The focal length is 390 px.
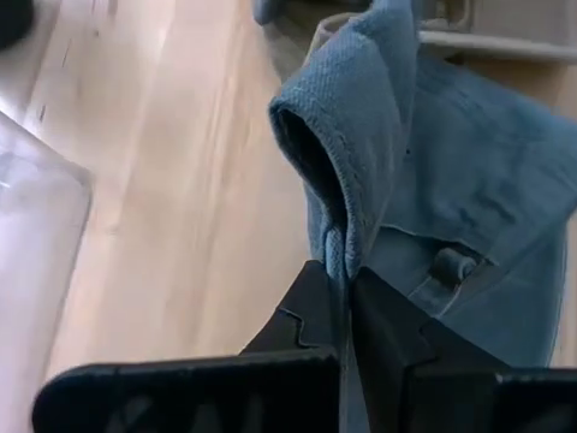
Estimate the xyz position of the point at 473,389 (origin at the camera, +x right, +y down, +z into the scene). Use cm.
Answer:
(2.0, 1.9, 4.1)

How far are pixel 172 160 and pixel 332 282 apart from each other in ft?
0.745

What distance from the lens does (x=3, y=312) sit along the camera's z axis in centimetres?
27.8

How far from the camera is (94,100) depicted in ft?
1.013

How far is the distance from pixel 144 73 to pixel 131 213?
0.362 ft

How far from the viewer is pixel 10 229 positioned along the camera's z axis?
0.291 metres

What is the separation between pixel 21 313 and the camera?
10.87 inches

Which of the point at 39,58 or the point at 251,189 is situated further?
the point at 39,58

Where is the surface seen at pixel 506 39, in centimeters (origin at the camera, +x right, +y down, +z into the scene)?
(15.9, -12.9, 27.0)

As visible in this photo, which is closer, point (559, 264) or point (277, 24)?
point (559, 264)

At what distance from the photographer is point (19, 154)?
303 millimetres

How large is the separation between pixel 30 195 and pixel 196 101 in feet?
0.447

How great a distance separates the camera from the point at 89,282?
0.278m

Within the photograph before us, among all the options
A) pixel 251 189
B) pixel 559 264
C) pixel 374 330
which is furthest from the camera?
pixel 251 189

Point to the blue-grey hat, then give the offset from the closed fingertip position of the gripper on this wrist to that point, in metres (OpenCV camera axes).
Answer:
[341, 245], offset (-0.006, -0.013, -0.012)

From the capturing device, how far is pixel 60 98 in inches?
12.27

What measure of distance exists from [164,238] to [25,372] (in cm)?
12.2

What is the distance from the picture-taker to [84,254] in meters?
0.282
